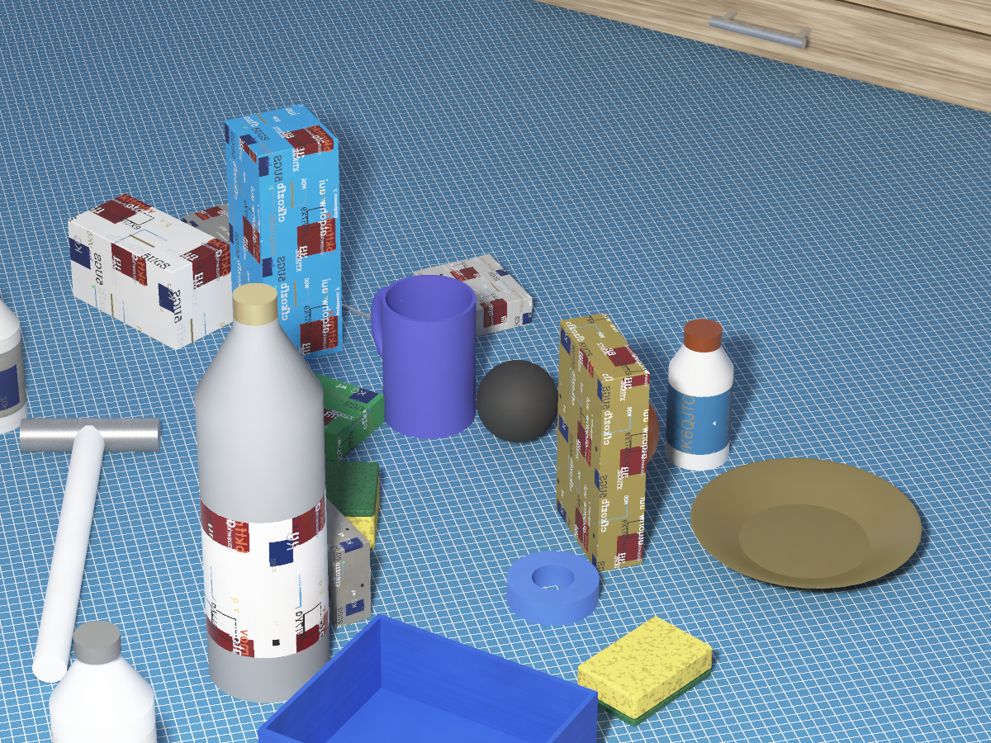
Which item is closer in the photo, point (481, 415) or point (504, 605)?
point (504, 605)

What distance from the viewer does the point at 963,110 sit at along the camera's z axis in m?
2.952

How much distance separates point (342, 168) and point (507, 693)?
34.17 inches

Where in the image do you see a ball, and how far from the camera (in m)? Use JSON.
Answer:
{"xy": [517, 400], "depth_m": 2.393}

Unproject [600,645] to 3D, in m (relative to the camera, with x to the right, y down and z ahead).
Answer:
(0.077, 0.200, 2.204)

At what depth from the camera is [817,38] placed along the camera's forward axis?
2.993 metres

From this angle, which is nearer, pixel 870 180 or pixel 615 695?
pixel 615 695

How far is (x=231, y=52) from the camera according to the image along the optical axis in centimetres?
305.0

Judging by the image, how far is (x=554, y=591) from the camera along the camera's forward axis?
87.74 inches

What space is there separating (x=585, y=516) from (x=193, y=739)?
362 millimetres

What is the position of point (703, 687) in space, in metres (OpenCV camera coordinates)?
(0.149, 0.227, 2.163)

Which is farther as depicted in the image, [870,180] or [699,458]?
[870,180]

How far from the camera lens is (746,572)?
2248mm

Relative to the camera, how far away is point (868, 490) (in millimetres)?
2351

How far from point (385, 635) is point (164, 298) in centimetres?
51.7

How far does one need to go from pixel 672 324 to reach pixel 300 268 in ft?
1.097

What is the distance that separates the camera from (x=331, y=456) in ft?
7.893

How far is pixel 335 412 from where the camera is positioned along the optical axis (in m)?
2.422

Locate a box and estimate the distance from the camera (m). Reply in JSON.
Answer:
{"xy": [151, 271], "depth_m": 2.532}
